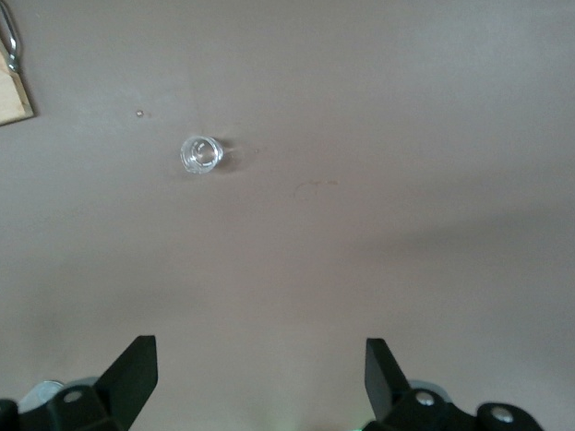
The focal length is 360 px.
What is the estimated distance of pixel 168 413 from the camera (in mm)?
644

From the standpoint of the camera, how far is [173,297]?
58.7 cm

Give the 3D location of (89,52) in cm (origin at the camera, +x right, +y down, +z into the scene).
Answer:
(-27.9, -23.0, 49.8)

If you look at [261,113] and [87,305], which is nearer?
[261,113]

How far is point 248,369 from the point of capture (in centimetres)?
61.8

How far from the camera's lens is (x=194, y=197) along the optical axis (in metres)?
0.55

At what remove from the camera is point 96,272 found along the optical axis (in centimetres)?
58.0

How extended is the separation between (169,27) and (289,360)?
1.802ft

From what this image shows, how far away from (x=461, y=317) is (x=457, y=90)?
0.36 meters

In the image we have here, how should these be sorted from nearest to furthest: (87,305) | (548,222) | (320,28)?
(320,28)
(548,222)
(87,305)

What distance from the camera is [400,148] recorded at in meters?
0.52

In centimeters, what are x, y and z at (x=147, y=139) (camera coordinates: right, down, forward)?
(-20.7, -11.2, 52.5)

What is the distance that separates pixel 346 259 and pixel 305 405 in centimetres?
28.5

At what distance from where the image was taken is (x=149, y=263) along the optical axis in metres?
0.57

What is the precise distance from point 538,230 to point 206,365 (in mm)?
586

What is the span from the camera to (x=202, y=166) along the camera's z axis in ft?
1.75

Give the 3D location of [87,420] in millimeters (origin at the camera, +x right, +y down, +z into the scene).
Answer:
(-52, 53, 92)

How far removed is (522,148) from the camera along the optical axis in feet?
1.71

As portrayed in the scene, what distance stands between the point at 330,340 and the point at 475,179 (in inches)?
13.54

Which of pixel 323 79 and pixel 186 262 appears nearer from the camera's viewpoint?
pixel 323 79

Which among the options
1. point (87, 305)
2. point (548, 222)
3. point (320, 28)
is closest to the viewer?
point (320, 28)

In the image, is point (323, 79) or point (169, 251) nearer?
point (323, 79)

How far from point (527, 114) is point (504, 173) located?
87 mm
